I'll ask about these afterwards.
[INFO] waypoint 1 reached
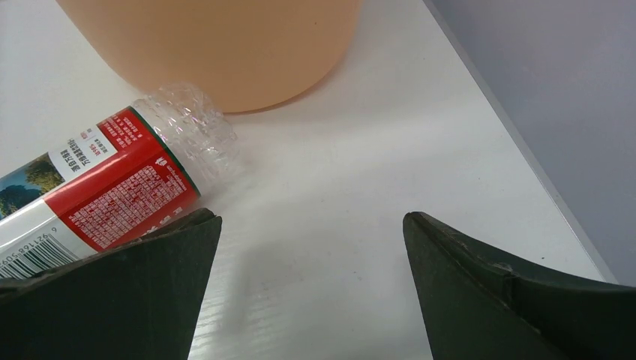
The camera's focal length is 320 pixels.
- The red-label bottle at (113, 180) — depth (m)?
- Approx. 0.147 m
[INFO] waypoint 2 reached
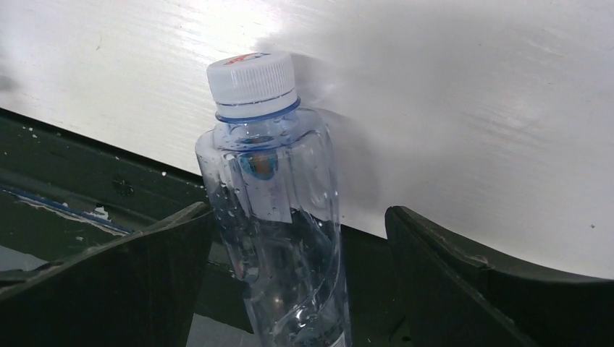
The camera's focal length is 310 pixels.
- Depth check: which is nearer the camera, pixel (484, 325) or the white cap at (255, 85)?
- Pixel (484, 325)
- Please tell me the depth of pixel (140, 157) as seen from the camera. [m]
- Approx. 0.188 m
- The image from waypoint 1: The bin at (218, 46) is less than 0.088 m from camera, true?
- No
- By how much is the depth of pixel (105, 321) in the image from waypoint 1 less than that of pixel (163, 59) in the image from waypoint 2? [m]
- 0.080 m
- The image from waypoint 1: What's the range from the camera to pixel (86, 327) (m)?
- Approx. 0.065 m
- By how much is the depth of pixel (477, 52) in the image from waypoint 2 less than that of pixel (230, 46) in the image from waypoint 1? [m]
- 0.053 m
